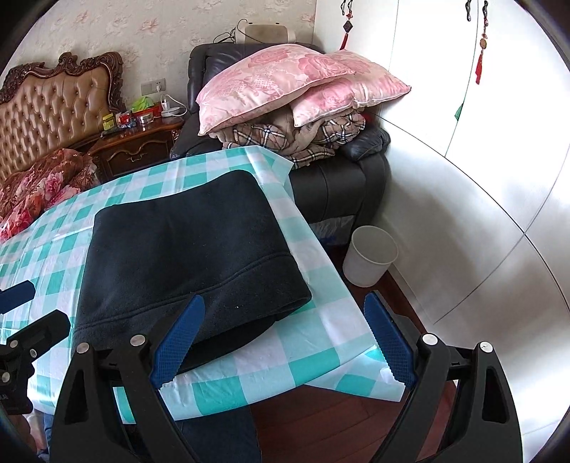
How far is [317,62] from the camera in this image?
0.56 meters

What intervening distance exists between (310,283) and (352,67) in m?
0.87

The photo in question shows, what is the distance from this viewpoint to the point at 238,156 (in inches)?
21.86

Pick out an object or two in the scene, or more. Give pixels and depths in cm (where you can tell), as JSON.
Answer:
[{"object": "nightstand", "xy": [139, 142], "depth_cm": 87.5}, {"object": "dark leather armchair", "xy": [342, 185], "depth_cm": 82.3}, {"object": "white bin", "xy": [371, 256]}]

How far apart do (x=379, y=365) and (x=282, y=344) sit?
0.15 metres

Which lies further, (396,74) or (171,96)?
(171,96)

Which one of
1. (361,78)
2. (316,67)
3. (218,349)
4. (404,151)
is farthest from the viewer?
(404,151)

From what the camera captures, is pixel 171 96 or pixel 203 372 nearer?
pixel 203 372

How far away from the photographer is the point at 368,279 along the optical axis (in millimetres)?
968

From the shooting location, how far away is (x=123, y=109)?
96.9 cm

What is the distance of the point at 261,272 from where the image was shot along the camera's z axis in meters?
0.21

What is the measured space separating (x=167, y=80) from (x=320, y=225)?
1.35 metres

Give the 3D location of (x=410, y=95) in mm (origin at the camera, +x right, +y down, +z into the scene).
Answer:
(500, -571, 644)

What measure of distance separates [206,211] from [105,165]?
43.44 inches

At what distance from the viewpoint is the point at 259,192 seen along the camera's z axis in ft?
0.98

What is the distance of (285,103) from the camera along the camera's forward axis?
659 mm

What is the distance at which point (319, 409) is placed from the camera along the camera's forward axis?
0.62 meters

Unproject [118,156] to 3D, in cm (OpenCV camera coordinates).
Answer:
(-89.5, -42.7, 85.6)
